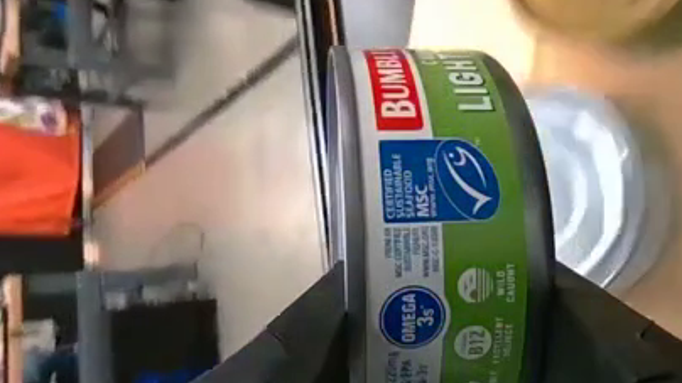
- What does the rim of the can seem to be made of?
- It seems to be made of metal.
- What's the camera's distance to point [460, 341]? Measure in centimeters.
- ~8.5 centimeters
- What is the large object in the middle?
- It is a can with a green and white Bumble Bee label.
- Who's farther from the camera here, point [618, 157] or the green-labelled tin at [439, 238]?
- Point [618, 157]
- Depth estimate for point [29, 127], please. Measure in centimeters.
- ~435.6 centimeters
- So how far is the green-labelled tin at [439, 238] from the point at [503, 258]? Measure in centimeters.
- ~1.1 centimeters
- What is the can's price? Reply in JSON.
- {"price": null, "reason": "The photo doesn't show what the can costs."}
